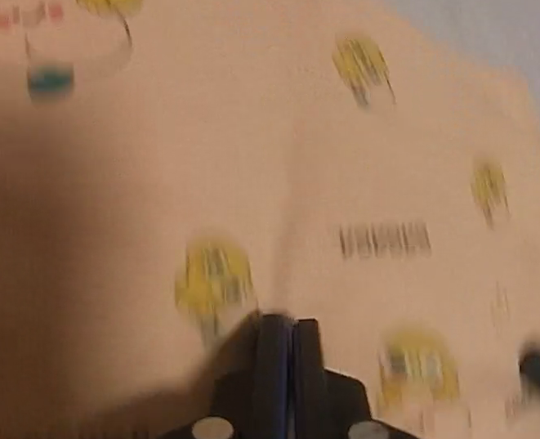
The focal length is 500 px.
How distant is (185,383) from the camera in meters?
0.10

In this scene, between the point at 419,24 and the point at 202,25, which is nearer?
the point at 202,25

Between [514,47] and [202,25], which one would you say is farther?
[514,47]

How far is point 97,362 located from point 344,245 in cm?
7.1

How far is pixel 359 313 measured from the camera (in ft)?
0.43

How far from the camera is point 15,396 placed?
82 mm

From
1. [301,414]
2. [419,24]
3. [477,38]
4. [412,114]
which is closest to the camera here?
[301,414]

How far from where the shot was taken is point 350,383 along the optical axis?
96 mm

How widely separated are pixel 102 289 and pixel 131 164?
2.8 cm

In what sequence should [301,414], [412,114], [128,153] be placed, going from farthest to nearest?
[412,114], [128,153], [301,414]

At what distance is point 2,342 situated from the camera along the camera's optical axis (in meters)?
0.08

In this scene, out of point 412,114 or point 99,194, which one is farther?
point 412,114

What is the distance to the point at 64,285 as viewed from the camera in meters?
0.09

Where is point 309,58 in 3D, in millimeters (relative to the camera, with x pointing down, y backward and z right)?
(-48, -147, 12)

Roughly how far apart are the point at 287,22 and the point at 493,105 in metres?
0.10

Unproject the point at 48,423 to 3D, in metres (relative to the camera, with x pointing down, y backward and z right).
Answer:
(0.039, -0.084, -0.042)

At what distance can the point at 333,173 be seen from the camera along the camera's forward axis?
0.14 meters

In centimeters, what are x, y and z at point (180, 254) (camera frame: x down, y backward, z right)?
(0.8, -11.0, -1.9)

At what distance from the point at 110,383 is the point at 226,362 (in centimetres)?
2.7

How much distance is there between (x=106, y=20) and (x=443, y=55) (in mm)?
137

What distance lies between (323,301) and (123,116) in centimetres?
6.7

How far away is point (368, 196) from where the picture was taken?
0.474ft

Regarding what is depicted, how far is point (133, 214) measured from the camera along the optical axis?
0.345 feet
